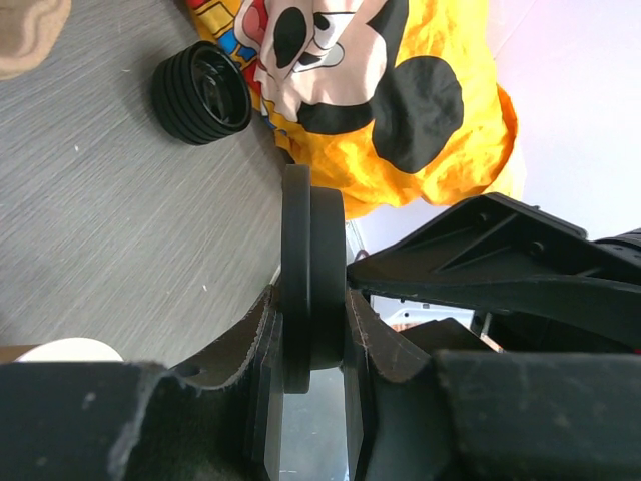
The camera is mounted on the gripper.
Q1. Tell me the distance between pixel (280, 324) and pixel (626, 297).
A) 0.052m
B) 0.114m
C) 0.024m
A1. B

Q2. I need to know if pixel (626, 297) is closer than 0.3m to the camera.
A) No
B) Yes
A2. B

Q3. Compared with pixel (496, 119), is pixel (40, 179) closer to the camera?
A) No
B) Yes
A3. B

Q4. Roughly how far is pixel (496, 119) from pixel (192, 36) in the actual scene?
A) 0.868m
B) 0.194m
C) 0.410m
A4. C

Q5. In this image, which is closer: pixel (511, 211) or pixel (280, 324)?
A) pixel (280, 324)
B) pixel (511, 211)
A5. A

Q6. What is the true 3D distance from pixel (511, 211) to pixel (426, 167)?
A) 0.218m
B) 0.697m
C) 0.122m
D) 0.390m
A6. D

